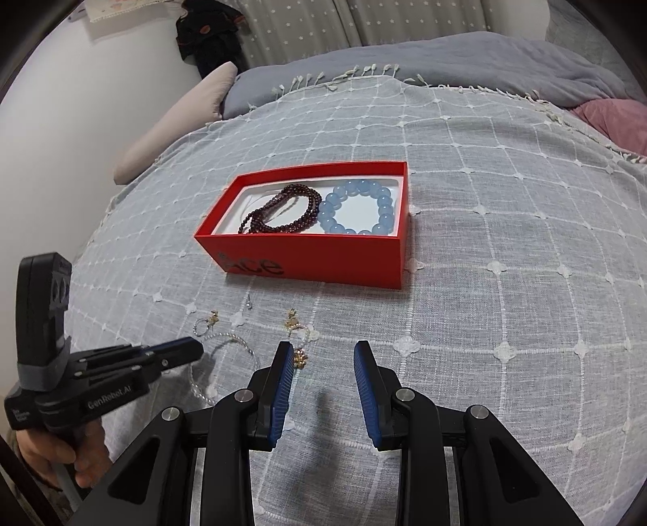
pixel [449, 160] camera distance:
9.9 in
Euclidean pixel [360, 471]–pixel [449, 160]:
12.8 in
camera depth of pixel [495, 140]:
9.8 in
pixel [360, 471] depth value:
4.8 in
